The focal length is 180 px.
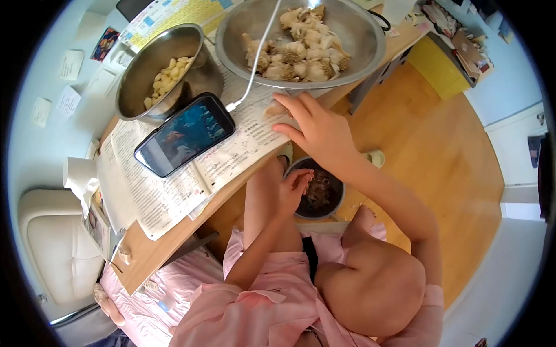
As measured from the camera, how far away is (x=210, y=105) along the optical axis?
210 millimetres

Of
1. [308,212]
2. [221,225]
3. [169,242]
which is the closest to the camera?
[169,242]

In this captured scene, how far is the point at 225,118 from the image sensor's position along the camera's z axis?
0.767 feet

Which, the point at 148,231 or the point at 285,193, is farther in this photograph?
the point at 285,193

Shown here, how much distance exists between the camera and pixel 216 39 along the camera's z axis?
215 millimetres

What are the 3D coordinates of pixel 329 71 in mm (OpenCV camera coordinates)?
(78, -171, 245)

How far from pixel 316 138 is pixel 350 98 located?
92.6cm

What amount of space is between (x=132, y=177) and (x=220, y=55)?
0.305 metres

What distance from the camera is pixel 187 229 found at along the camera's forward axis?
0.966ft

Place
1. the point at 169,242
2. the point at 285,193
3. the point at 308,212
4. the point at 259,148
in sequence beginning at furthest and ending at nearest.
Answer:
1. the point at 308,212
2. the point at 285,193
3. the point at 169,242
4. the point at 259,148

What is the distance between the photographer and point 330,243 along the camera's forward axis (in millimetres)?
540

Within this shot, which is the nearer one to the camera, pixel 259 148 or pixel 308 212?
pixel 259 148

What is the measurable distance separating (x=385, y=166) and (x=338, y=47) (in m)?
0.867

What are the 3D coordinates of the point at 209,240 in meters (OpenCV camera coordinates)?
(-0.412, 0.367, 0.927)

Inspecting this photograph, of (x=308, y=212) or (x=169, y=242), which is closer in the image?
(x=169, y=242)

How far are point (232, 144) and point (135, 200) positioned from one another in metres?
0.252

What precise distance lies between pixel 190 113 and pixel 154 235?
25.5 cm

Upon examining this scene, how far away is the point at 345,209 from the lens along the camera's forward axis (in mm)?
940

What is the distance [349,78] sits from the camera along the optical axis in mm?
193

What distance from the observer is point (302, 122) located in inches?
8.87

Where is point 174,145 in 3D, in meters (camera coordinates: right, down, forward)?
(-0.159, -0.047, 0.230)

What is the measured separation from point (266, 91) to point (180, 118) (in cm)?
15.0

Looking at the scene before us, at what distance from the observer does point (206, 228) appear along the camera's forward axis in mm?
983
